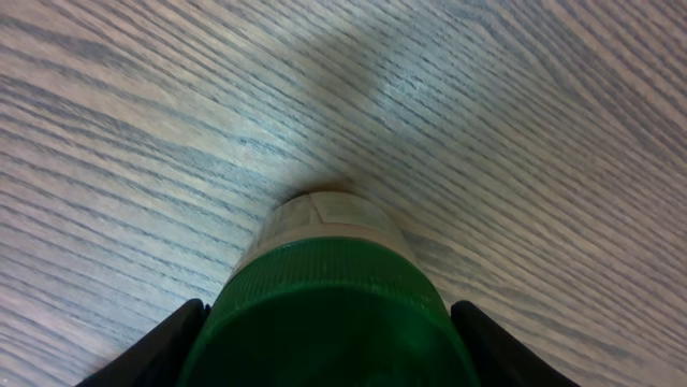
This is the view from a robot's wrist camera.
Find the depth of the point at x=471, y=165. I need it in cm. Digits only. 14.4
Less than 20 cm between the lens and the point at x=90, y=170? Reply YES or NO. YES.
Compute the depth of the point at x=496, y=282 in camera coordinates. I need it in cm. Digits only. 15.6
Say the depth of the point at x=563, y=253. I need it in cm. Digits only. 15.3
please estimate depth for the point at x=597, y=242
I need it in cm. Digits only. 15.2
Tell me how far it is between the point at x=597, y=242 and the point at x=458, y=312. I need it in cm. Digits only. 10.6
